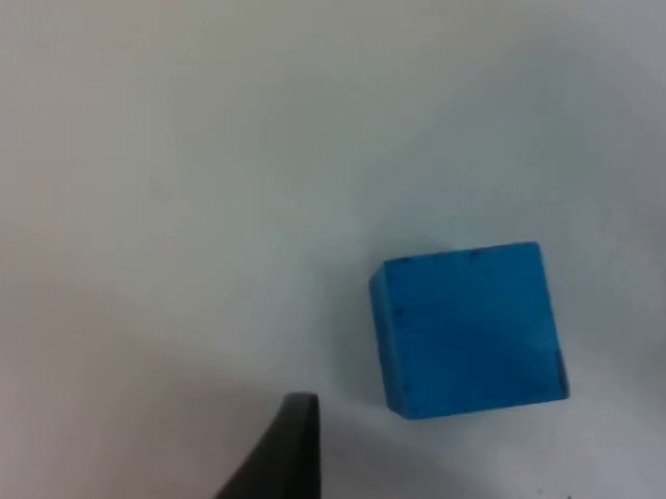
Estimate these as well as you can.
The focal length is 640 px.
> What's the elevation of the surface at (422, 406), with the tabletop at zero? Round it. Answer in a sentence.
It's 0.05 meters up.
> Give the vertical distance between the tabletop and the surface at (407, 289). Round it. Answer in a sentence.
Its height is 0.05 meters.
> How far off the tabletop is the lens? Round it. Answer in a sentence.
The camera is at 0.24 meters.
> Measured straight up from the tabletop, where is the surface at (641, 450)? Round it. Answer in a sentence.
It's 0.00 meters up.
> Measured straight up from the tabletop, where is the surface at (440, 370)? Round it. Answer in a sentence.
It's 0.05 meters up.
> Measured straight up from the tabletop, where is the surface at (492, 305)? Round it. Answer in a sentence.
It's 0.05 meters up.
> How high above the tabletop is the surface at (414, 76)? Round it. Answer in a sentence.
Its height is 0.00 meters.
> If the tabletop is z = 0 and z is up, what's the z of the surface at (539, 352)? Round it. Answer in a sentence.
It's 0.05 meters up.
